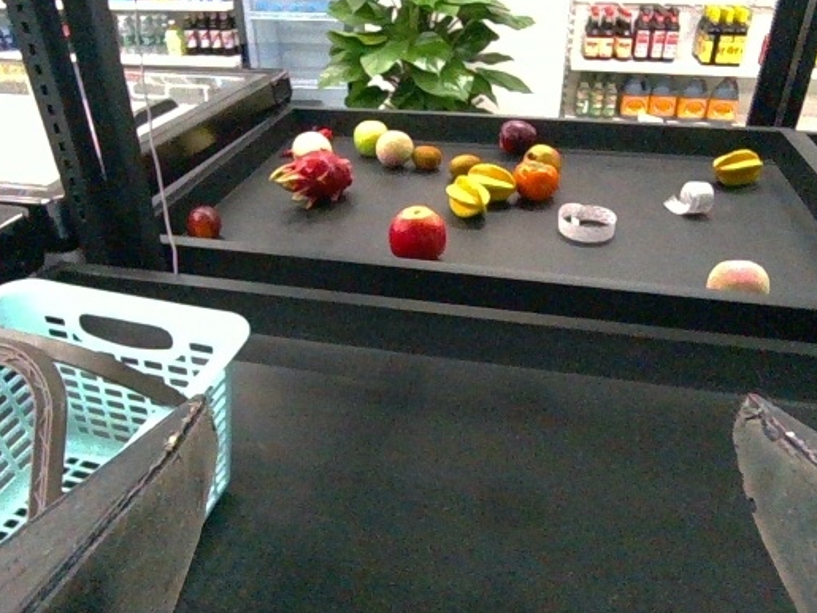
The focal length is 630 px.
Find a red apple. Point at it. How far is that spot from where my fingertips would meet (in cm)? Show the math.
Where the fingertips would meet: pixel (459, 410), depth ~ 10.0 cm
Red apple: pixel (418, 235), depth ~ 100.9 cm
Forward = object depth - fingertip depth = 100.9 - 10.0 = 90.9 cm
Right of the fingertips ~ 0.4 cm
Down from the fingertips ~ -7.4 cm
Total distance = sqrt(forward**2 + right**2 + down**2) = sqrt(90.9**2 + 0.4**2 + (-7.4)**2) = 91.2 cm
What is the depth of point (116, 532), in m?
0.072
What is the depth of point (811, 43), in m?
1.544
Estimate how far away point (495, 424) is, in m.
0.702
